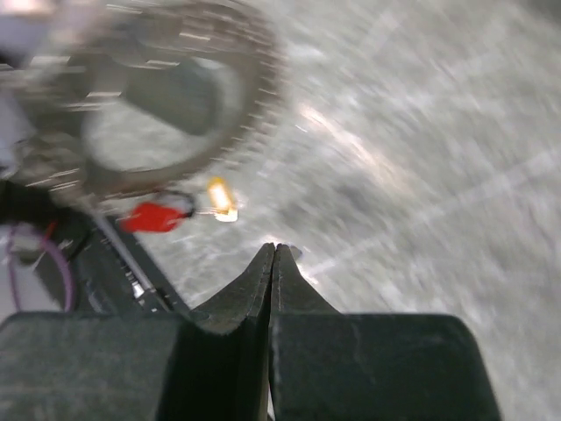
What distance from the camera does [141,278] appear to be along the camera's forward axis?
0.428m

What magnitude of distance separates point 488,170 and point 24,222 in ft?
1.872

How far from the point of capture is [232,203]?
389 mm

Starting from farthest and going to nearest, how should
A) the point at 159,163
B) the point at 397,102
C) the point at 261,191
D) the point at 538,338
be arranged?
the point at 159,163 → the point at 261,191 → the point at 397,102 → the point at 538,338

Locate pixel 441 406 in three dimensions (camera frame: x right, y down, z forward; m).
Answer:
(0.013, 0.017, 0.029)

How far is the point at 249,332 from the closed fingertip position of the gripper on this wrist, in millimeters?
108

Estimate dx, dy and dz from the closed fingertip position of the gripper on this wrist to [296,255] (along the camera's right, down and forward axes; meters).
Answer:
(0.015, 0.030, 0.204)

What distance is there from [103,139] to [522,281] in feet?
1.719

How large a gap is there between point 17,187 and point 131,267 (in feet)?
0.644

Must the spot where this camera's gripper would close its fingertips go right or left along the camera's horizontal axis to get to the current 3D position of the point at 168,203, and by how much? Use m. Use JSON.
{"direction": "left", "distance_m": 0.080}

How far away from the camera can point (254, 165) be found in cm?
38.6

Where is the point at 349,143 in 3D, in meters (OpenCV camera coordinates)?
(0.063, -0.066, 0.347)

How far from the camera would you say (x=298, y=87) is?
37.8 centimetres

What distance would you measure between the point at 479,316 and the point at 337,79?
261 mm

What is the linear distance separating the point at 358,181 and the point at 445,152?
0.082 meters

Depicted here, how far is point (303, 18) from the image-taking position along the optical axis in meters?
0.387

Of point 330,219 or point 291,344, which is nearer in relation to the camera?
point 291,344

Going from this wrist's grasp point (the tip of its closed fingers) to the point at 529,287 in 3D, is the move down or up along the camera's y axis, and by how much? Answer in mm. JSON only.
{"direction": "down", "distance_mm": 45}

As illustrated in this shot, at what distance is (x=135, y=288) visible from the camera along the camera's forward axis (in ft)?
1.405

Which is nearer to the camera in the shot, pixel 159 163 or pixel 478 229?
pixel 478 229

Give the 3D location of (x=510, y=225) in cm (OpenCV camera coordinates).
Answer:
(18.6, 1.4, 28.4)

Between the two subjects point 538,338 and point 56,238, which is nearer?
point 538,338

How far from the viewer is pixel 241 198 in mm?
387

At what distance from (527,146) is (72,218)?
1.787ft

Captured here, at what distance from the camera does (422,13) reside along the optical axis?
0.336 metres

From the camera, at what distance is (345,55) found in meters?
0.362

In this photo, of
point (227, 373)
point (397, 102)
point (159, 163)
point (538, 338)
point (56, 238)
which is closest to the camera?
point (227, 373)
